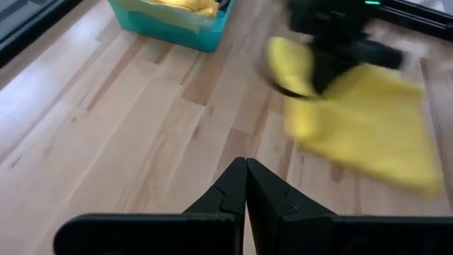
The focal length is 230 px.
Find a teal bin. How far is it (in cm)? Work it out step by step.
Pixel: (199, 36)
Opposite edges: (121, 26), (225, 26)
Size in pixels = 225 − 121 = 104 px
Physical size ≈ 17.2 cm
Distance from the camera = focal length × physical size / size in pixels = 230 × 17.2 / 104 = 38.0 cm
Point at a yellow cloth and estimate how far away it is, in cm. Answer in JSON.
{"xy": [357, 126], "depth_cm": 34.6}
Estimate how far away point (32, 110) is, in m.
0.28
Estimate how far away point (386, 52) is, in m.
0.29
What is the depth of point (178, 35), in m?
0.36
